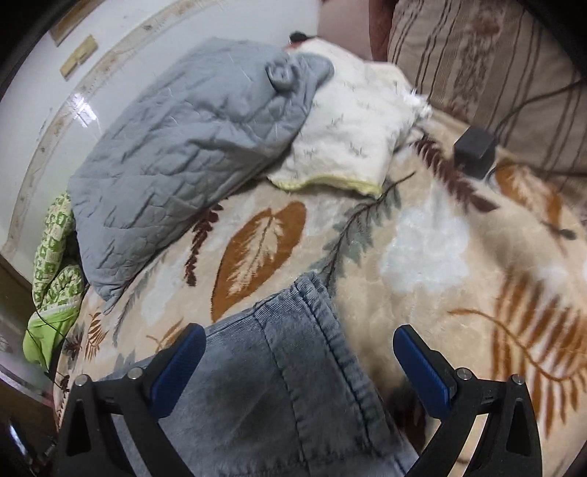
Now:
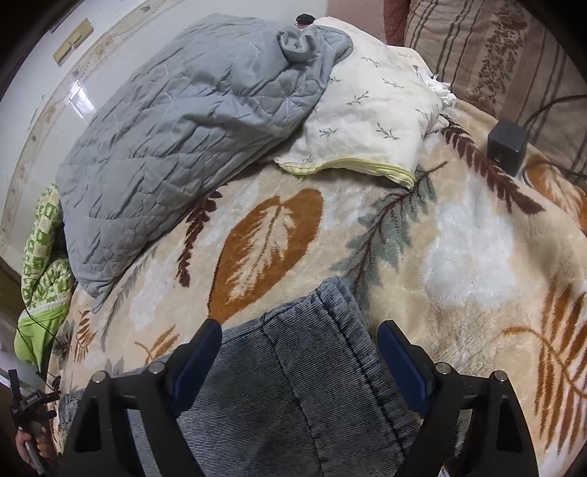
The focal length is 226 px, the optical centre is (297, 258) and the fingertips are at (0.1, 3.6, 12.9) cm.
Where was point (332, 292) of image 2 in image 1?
[305, 282]
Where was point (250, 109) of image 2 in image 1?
[244, 134]
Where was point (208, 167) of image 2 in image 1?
[211, 184]
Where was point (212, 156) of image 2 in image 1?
[213, 174]
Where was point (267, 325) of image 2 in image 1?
[257, 311]
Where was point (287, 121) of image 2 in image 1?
[277, 144]
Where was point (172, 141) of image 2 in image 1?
[179, 161]
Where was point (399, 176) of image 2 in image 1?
[366, 189]
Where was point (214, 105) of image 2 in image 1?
[214, 130]
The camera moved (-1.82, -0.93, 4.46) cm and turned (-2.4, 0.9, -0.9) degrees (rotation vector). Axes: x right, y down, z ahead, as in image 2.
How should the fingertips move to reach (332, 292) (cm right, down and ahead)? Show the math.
Same point in image 1: (305, 282)
Lens distortion: small
Without the rotation = (305, 282) rotated by (2.4, -0.9, 0.9) degrees = (301, 273)
Parallax in x = 301 - 332 = -31 px
Pixels from centre = 301 - 297 = 4 px
Depth = (focal length * move right - pixels from centre * move ahead) / parallax = (226 * (-1.82) - 4 * 4.46) / (-31) = (-411.32 - 17.84) / (-31) = -429.16 / (-31) = 13.8 cm
Right of the camera = (x - centre x) * depth / focal length = (332 - 297) * 13.8 / 226 = 2.1 cm
Down from the camera = (y - centre y) * depth / focal length = (292 - 258) * 13.8 / 226 = 2.1 cm
Offset = (right, down, depth) - fingertips = (2.1, 2.1, 13.8) - (0.1, 3.6, 12.9) = (2.0, -1.5, 0.9) cm
Between the fingers? maybe
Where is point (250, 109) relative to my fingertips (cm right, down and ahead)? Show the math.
Same point in image 1: (244, 134)
Lens distortion: too large to triangulate
Estimated depth ~ 21.1 cm
Right of the camera ~ -5.3 cm
Down from the camera ~ -16.9 cm
Offset = (right, down, depth) - fingertips = (-5.3, -16.9, 21.1) - (0.1, 3.6, 12.9) = (-5.4, -20.5, 8.2) cm
Between the fingers? no
